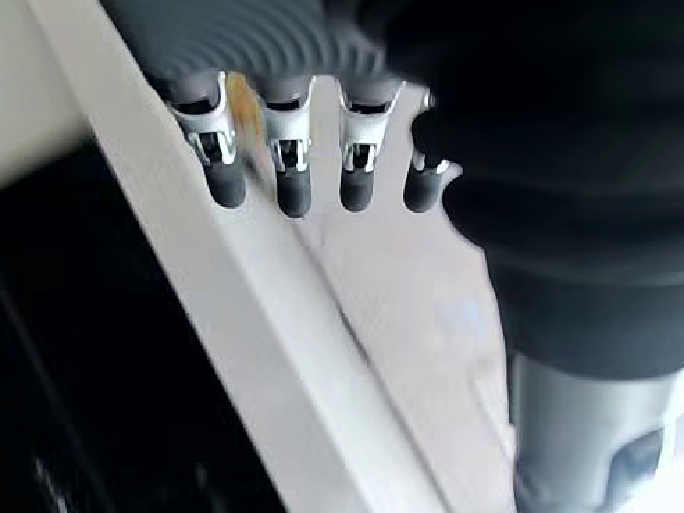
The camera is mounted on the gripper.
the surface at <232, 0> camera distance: 6.8cm.
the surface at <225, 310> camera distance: 23.2cm.
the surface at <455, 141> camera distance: 6.4cm.
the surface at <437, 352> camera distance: 75.6cm.
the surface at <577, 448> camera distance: 8.9cm.
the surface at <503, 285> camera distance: 7.3cm.
